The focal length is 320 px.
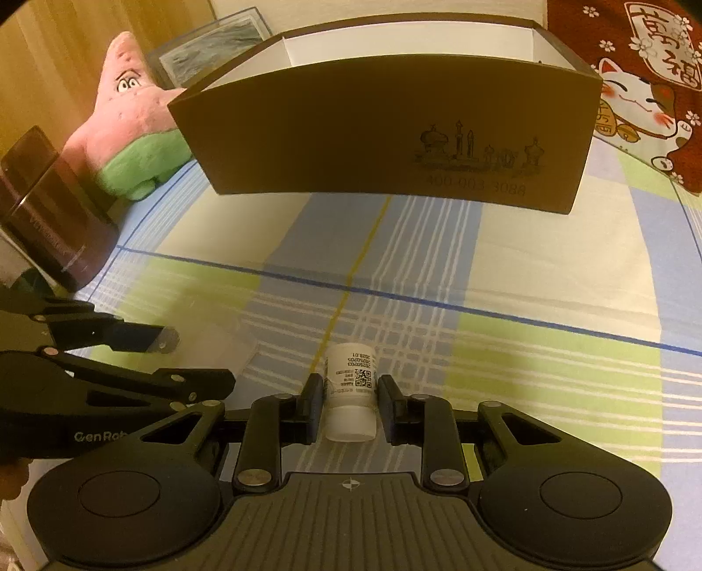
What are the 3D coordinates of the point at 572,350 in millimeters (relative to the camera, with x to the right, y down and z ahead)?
(133, 28, 162)

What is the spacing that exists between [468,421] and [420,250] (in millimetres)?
156

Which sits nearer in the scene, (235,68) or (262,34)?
(235,68)

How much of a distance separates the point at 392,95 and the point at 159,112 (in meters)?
0.309

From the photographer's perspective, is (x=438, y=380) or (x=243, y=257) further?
(x=243, y=257)

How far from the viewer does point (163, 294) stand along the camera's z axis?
25.9 centimetres

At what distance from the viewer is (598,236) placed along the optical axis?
19.9 centimetres

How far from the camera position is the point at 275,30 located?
446 millimetres

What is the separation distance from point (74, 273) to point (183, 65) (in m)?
0.377

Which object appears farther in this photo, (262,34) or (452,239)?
(262,34)

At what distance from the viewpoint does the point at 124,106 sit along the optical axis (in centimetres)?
27.5

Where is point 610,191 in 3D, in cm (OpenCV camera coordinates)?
(24.2, -10.4, 22.0)

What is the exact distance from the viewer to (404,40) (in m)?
0.318

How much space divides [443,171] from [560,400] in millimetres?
178

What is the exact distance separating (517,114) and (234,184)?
263 millimetres

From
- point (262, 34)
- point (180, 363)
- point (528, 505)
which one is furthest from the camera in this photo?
point (262, 34)

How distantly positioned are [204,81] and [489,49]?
0.339 meters

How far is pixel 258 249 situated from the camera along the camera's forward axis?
0.261 metres

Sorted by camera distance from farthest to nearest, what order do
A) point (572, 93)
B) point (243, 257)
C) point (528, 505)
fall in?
point (243, 257), point (572, 93), point (528, 505)

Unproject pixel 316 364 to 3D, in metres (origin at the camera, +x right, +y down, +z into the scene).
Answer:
(-0.021, 0.037, 0.195)

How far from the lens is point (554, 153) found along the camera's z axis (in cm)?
17.6

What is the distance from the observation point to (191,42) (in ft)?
1.219

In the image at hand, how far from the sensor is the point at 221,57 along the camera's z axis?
16.33 inches
